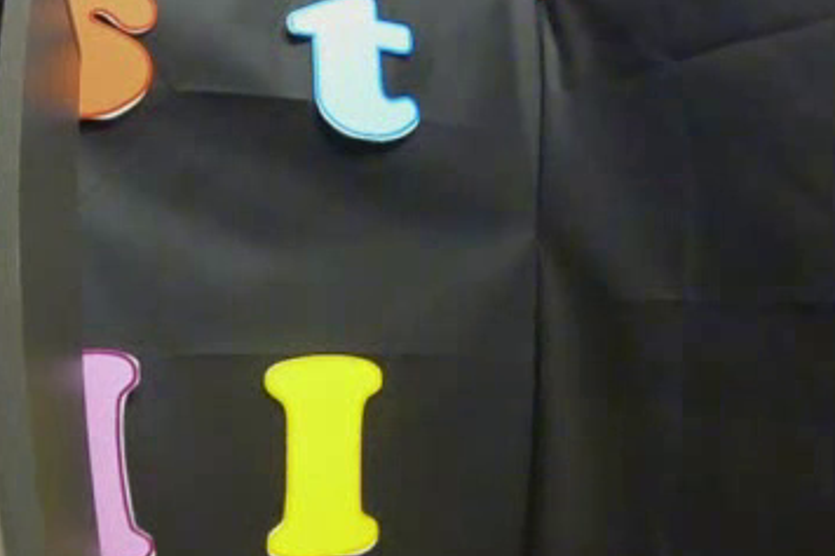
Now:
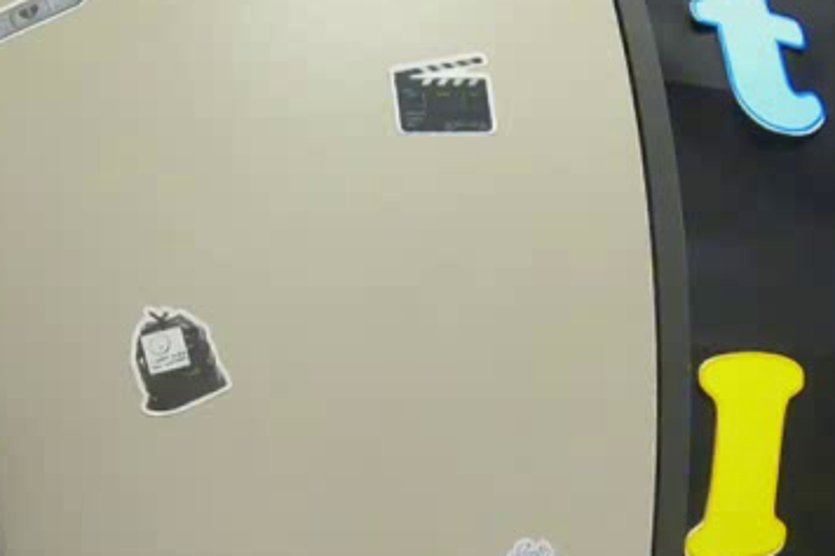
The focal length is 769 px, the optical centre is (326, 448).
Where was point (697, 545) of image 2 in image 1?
[281, 545]
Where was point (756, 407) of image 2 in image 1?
[331, 408]
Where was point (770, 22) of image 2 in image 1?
[376, 29]
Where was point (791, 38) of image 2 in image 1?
[397, 44]
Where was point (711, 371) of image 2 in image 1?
[278, 376]
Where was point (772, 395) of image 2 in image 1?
[348, 395]
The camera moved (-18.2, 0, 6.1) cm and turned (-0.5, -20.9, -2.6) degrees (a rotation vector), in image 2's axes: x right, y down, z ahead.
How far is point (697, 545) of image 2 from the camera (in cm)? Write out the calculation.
In image 1: (281, 545)
Lens distortion: too large to triangulate
Estimated depth ≈ 90.3 cm
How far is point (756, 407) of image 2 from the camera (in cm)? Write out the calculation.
In image 1: (331, 408)
Lens distortion: too large to triangulate
Estimated depth ≈ 86.5 cm
